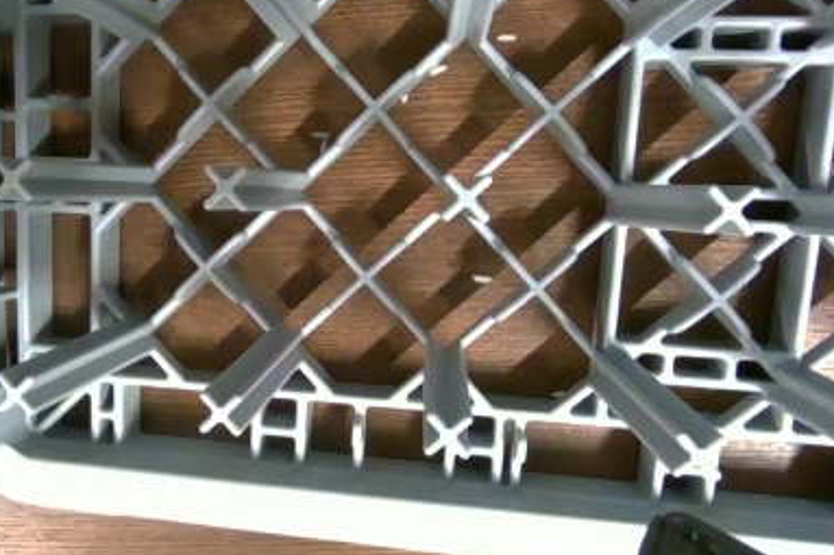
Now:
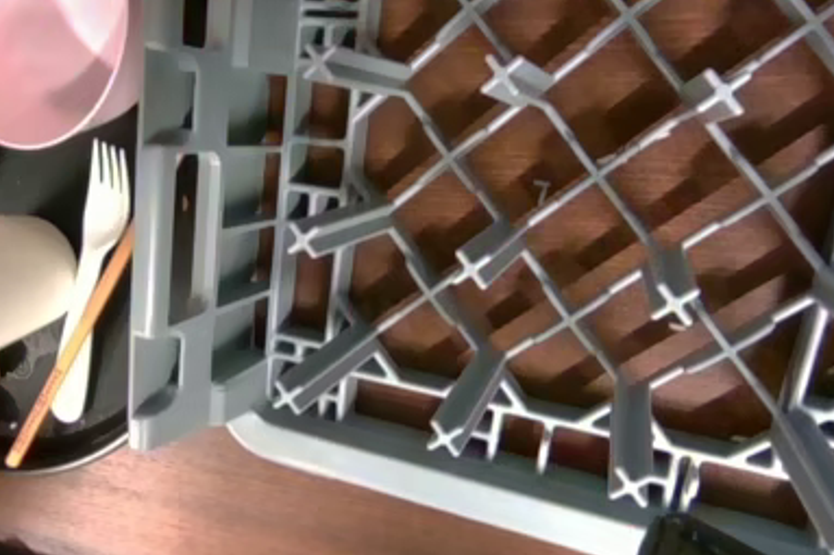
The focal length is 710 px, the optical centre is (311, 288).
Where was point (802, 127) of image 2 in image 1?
[574, 50]
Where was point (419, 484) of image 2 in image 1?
[223, 505]
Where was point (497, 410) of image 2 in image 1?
[300, 398]
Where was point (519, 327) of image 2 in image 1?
[315, 300]
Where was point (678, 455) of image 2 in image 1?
[501, 419]
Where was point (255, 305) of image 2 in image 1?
[3, 313]
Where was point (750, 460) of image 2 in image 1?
[574, 411]
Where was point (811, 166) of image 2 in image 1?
[587, 78]
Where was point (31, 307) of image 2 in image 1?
out of view
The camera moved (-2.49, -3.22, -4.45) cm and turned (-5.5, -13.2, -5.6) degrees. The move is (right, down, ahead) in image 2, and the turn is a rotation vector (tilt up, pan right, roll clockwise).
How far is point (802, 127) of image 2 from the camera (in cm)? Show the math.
Match in image 1: (574, 50)
Lens distortion: small
With the camera's turn undone = (574, 50) rotated by (5.5, 13.2, 5.6) degrees = (828, -26)
Disparity in y = -26 - 127 = -153 px
Pixels from centre = -26 - 288 = -314 px
Depth = (focal length * move down - pixels from centre * move ahead) / disparity = (710 * (-3.22) - (-314) * (-4.45)) / (-153) = (-2286.2 - 1397.3) / (-153) = -3683.5 / (-153) = 24.1 cm
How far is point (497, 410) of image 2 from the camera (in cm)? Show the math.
Match in image 1: (300, 398)
Lens distortion: small
With the camera's turn undone = (300, 398) rotated by (5.5, 13.2, 5.6) degrees = (457, 337)
Disparity in y = 337 - 410 = -73 px
Pixels from centre = 337 - 288 = 49 px
Depth = (focal length * move down - pixels from centre * move ahead) / disparity = (710 * (-3.22) - 49 * (-4.45)) / (-73) = (-2286.2 - (-218.05)) / (-73) = -2068.15 / (-73) = 28.3 cm
